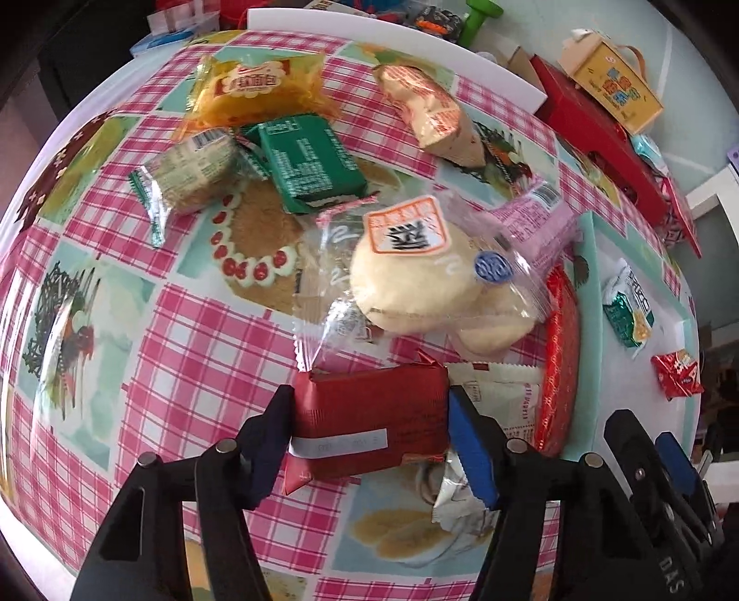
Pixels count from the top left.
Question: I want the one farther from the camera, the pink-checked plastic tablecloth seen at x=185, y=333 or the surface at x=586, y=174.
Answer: Farther: the surface at x=586, y=174

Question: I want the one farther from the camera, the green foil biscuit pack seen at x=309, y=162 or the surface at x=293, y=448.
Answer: Farther: the green foil biscuit pack seen at x=309, y=162

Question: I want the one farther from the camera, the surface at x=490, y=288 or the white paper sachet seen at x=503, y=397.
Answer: Farther: the white paper sachet seen at x=503, y=397

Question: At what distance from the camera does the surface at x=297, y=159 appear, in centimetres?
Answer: That's 12.3 centimetres.

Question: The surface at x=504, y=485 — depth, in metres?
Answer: It's roughly 0.061 metres from the lens.

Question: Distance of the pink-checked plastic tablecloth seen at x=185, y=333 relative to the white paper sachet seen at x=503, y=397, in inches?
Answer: Approximately 6.3 inches.

